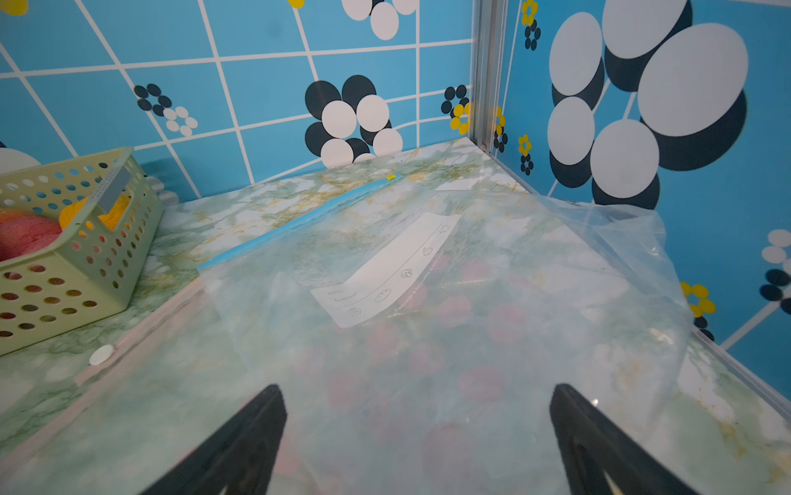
Q1. Which gripper side, right or left, should face the white slider for a sideways push, as the camera sees it?
A1. left

Q2. Is less or more of the white slider found on the photo's left half than on its right half?
A2. more

